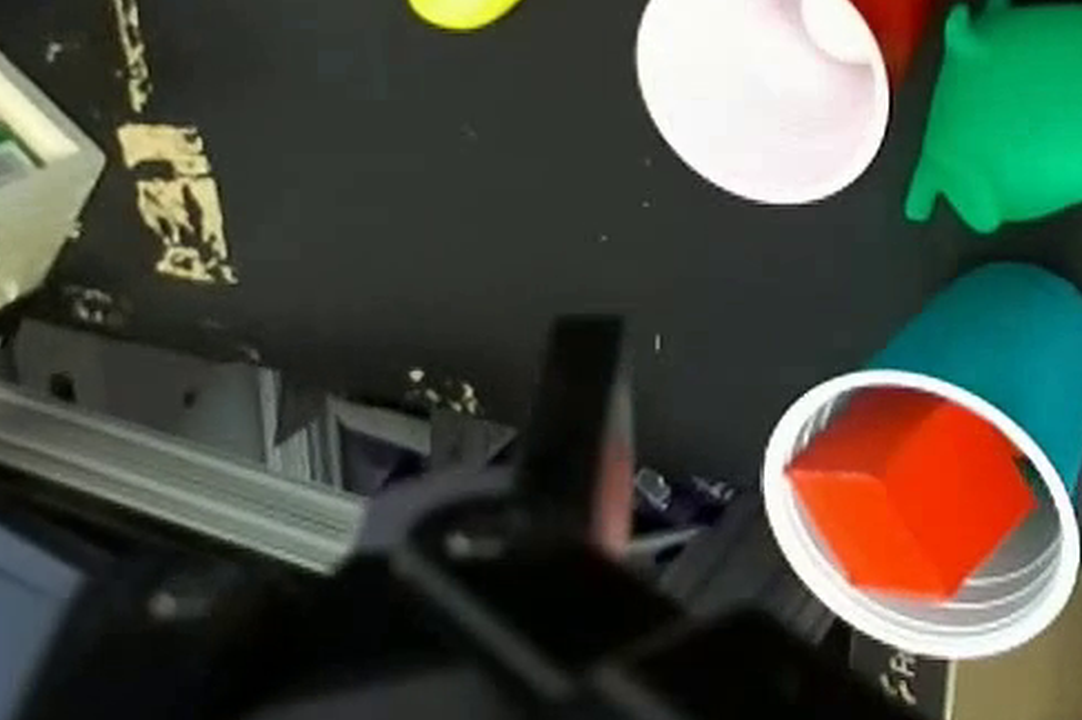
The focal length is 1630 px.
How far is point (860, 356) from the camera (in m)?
0.613
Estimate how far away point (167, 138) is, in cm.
71.3
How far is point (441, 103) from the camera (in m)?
0.647
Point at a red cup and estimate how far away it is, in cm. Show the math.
Location: (778, 36)
Endpoints: (649, 110), (930, 27)
Apparent span = √((930 - 649)² + (110 - 27)²) = 293 px
Real span ≈ 8.9 cm
Distance = focal length × real span / apparent span = 1630 × 8.9 / 293 = 49.5 cm
